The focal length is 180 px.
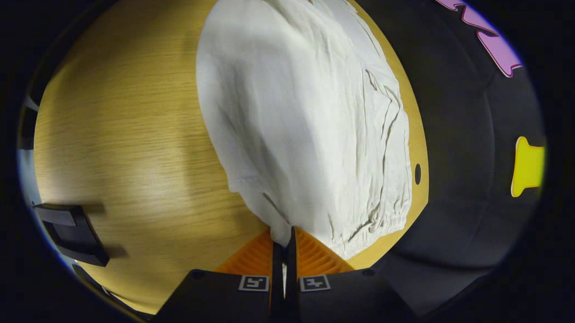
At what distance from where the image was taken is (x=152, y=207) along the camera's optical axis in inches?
3.28

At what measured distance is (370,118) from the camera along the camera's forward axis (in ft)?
0.624

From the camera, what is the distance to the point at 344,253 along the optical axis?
0.541 ft

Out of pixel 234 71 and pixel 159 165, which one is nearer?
pixel 159 165

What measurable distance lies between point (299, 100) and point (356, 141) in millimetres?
82

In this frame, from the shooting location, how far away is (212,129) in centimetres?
10.6

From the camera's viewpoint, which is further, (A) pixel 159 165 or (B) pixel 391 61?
(B) pixel 391 61

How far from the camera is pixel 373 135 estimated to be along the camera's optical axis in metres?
0.191

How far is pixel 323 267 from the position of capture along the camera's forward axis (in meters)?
0.080

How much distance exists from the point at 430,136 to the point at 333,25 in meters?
0.475

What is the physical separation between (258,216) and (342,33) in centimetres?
24.6

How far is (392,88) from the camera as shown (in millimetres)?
273

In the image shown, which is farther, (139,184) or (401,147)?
(401,147)

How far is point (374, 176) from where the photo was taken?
19.2cm

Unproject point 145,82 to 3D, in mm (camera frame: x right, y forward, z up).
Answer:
(-98, 80, 61)

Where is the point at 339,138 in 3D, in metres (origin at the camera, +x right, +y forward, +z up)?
(0.051, 0.164, 0.024)

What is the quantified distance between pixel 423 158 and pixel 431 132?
0.336 ft

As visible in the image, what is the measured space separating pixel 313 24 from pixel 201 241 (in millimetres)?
257

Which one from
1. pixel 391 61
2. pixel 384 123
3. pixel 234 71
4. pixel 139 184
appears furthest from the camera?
pixel 391 61

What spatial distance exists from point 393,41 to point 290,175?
25.74 inches

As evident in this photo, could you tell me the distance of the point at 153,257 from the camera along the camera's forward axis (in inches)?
3.01

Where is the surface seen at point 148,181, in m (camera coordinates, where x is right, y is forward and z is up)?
(-0.086, 0.083, -0.016)

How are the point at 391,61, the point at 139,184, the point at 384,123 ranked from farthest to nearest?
the point at 391,61
the point at 384,123
the point at 139,184
